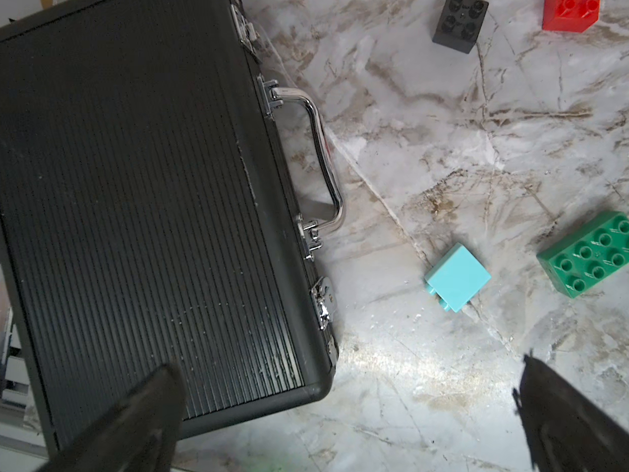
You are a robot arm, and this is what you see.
Tell me how far the end effector's fingertips are from the dark green brick at (593, 252). (in m) A rough figure will do. Digits only.
0.24

Current distance from fingertips to the black case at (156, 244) (m)? A rough figure will do. Digits only.
0.18

What is the distance that the fingertips are from the light blue brick at (458, 275) (m)? A rough figure will do. Digits only.
0.18

